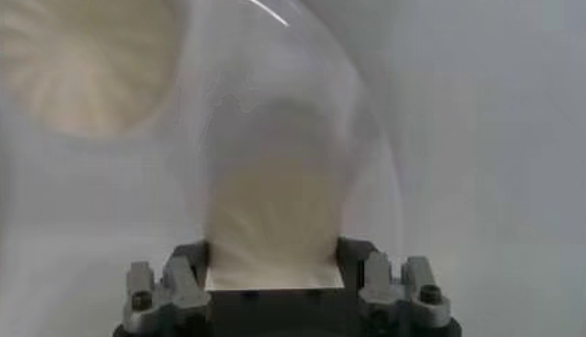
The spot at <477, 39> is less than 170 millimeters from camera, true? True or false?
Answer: false
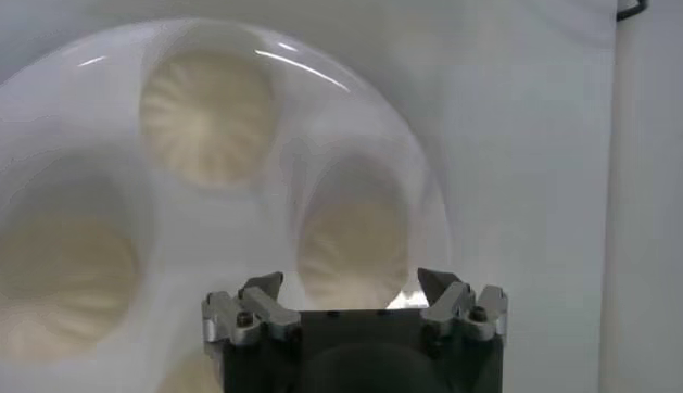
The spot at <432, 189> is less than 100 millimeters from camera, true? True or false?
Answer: false
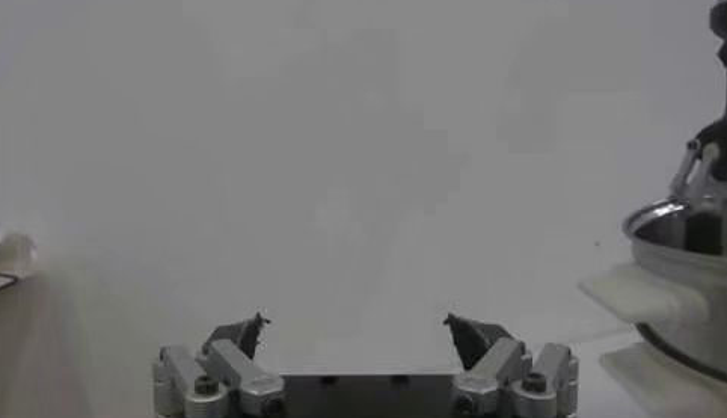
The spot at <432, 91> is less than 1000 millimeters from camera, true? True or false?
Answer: true
